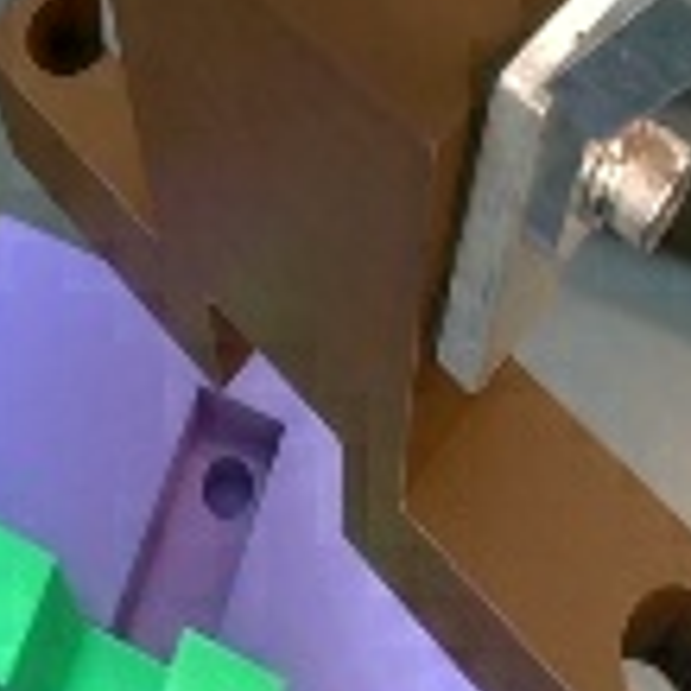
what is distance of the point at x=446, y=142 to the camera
11.9 centimeters or so.
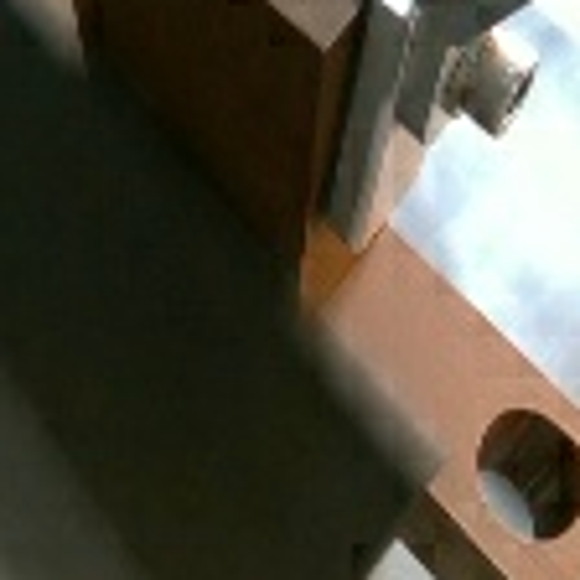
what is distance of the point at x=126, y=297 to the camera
14.6 centimeters or so.
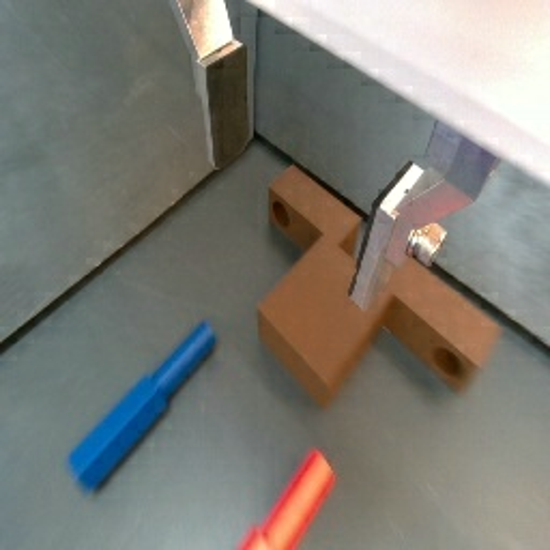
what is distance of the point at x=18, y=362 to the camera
23.8 centimeters or so.
